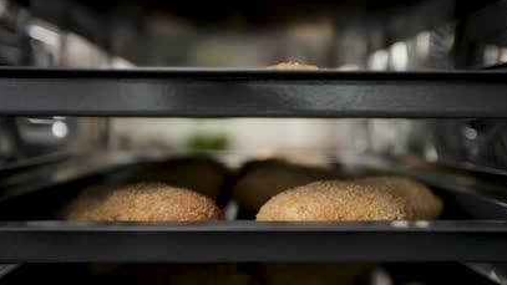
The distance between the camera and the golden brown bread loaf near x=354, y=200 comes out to 0.688 meters.
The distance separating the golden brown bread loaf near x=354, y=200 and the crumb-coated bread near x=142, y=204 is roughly 0.173 meters.
